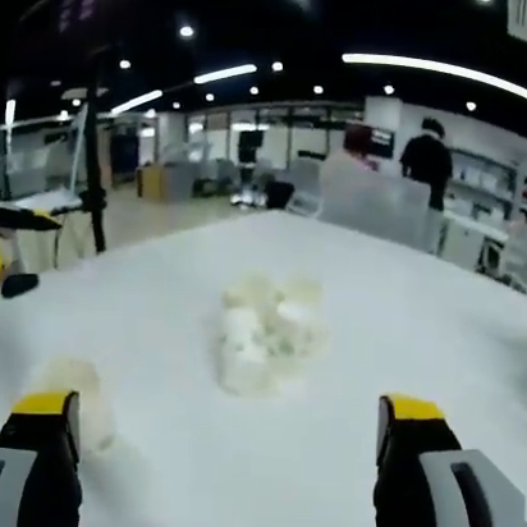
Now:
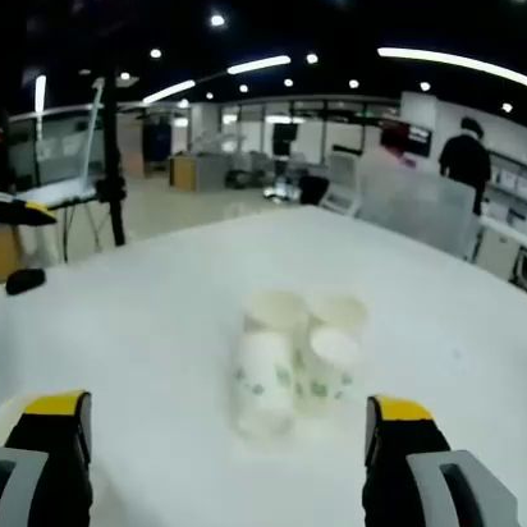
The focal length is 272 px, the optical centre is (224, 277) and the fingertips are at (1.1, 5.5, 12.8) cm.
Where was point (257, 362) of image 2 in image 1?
[238, 347]
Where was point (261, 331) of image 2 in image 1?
[240, 321]
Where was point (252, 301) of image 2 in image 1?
[229, 295]
